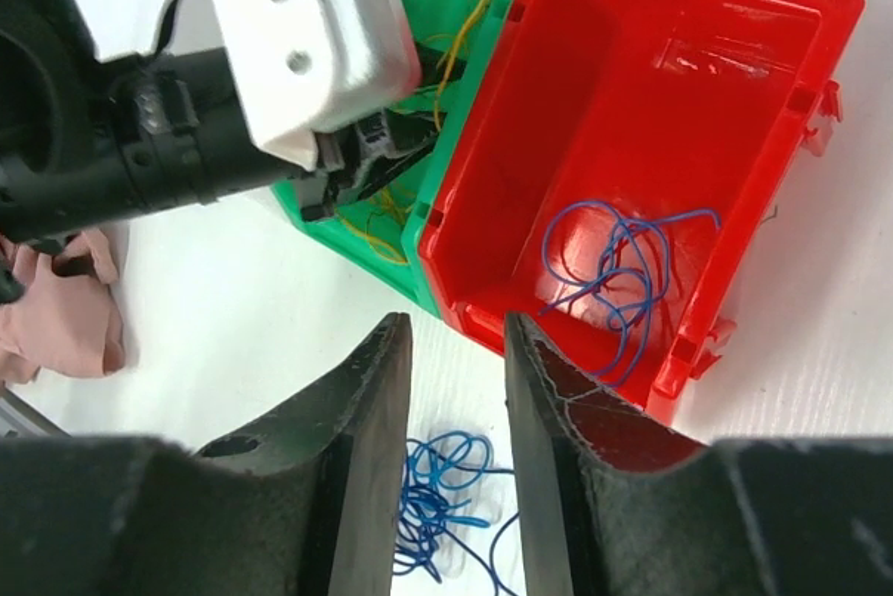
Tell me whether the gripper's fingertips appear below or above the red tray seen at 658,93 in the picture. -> below
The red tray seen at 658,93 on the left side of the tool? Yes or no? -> no
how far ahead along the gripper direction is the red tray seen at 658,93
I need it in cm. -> approx. 16.3 cm
